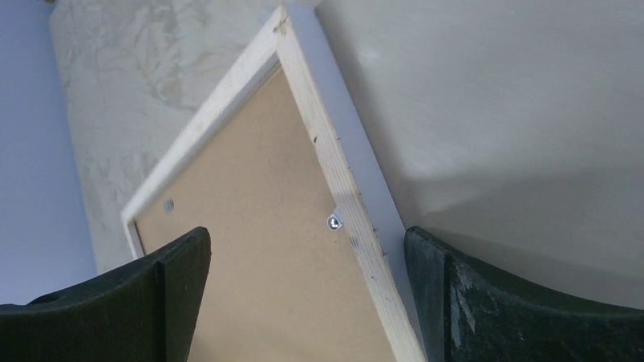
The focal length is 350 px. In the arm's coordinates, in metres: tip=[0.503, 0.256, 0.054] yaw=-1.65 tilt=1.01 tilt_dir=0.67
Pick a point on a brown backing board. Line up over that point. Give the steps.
Brown backing board: pixel (288, 331)
Going straight down, the gripper lands at: (354, 220)
Error right in the picture: about -0.049 m
Error up in the picture: about -0.083 m
Picture right, in the arm's axes = (cos(yaw), sin(yaw)) = (cos(-1.65), sin(-1.65)) = (-0.079, -0.997)
Picture up, in the arm's axes = (-sin(yaw), cos(yaw)) = (0.997, -0.079)
Move = error right * picture right + error up * picture up = -0.049 * (-0.079, -0.997) + (-0.083) * (0.997, -0.079) = (-0.079, 0.055) m
Target = tip + move = (0.503, 0.256) + (-0.079, 0.055) = (0.424, 0.311) m
Length of the move = sqrt((-0.079)^2 + 0.055^2) = 0.096 m
Lined up before moving (within 0.02 m)? 0.096 >= 0.02, so no
